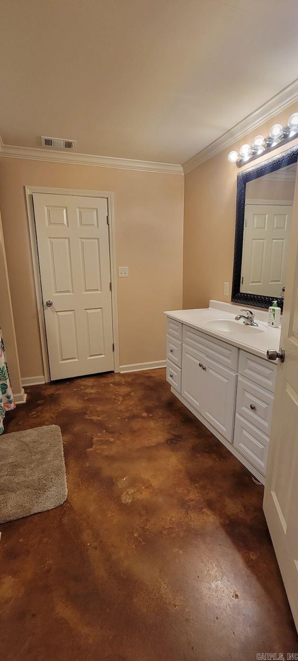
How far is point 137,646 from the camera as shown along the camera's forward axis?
0.99 meters

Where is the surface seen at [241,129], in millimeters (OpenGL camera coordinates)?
(706, 1527, -2260)

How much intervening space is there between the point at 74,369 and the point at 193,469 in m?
1.85

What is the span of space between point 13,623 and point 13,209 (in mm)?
2857

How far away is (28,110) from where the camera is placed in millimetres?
1985

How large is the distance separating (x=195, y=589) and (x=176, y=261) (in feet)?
9.56

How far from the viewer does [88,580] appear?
3.96 feet

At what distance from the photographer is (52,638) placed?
1020 millimetres

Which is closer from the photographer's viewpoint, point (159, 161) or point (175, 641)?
point (175, 641)

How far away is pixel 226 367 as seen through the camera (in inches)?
72.6

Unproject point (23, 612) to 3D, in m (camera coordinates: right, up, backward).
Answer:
(-0.46, -1.05, -1.10)

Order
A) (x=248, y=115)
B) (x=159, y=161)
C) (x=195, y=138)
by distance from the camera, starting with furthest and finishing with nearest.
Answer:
1. (x=159, y=161)
2. (x=195, y=138)
3. (x=248, y=115)

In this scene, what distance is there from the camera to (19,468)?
185 cm

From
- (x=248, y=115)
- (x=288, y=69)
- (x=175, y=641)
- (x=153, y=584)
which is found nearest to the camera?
(x=175, y=641)

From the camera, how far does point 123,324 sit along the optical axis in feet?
11.0

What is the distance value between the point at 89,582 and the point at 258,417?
1.07 metres

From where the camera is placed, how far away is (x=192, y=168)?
306 cm

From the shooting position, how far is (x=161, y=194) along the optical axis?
3229mm

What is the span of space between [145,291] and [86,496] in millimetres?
2225

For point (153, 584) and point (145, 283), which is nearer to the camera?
point (153, 584)

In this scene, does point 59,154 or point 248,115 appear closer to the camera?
point 248,115

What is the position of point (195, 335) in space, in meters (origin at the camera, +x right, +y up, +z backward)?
(0.34, -0.04, -2.19)

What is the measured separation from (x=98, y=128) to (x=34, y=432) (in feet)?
7.76
